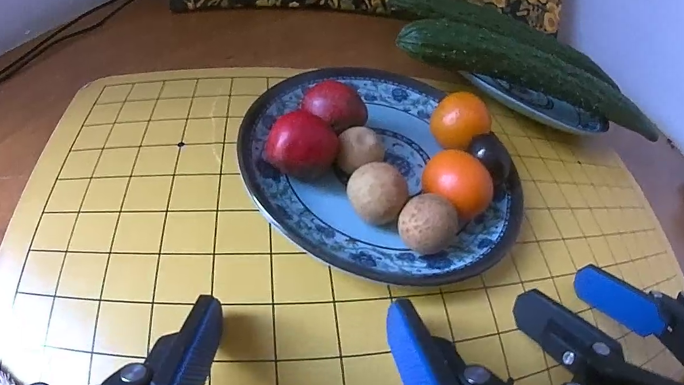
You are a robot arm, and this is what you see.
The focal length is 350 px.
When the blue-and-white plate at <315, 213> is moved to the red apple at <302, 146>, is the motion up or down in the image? up
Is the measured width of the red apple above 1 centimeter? yes
